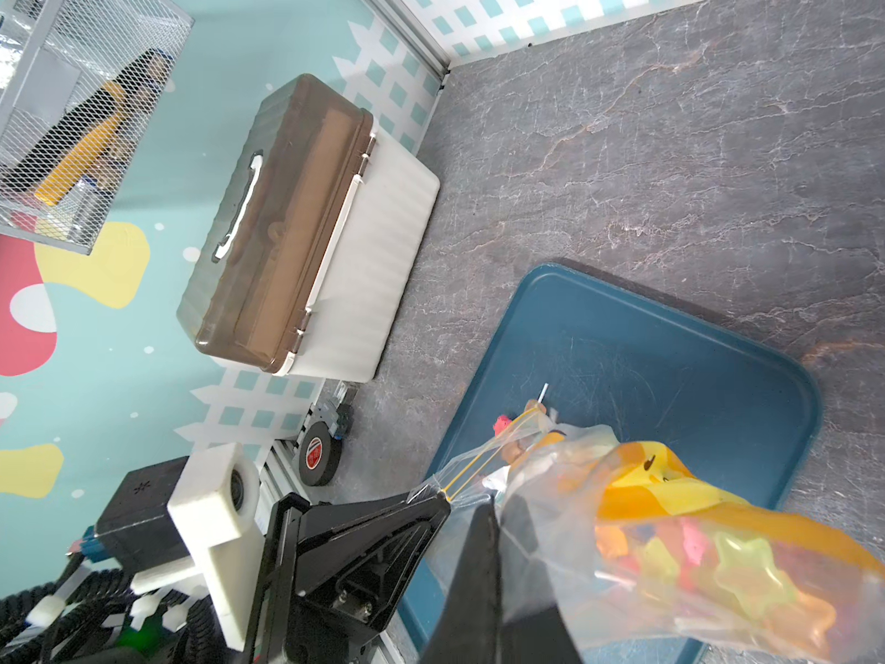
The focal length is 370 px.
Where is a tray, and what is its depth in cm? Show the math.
Location: (638, 367)
Edges: (480, 364), (790, 484)
Span in the image = sqrt((790 - 480)**2 + (484 - 364)**2) = 332 px
Physical span ~ 27.9 cm
Distance from the camera = focal length * physical span / span in the image = 370 * 27.9 / 332 = 31.1 cm
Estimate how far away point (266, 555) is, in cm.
20.7
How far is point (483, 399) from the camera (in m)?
0.410
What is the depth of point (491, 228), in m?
0.487
